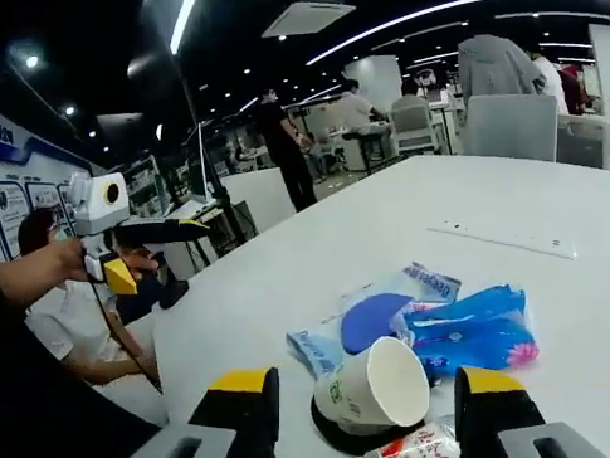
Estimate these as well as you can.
Q1. Please report the distance between the lens and the spot at pixel <506, 87>.
A1. I'd estimate 887 mm.

Q2. Please report the distance between the lens and the spot at pixel <508, 335>.
A2. I'd estimate 192 mm.

Q3. Guess how far the spot at pixel <408, 103> is from the lens.
A3. The spot at pixel <408, 103> sits about 2574 mm away.

Q4. Length of the straight line joining the spot at pixel <445, 432> and the spot at pixel <408, 103>?
A4. I get 3067 mm.

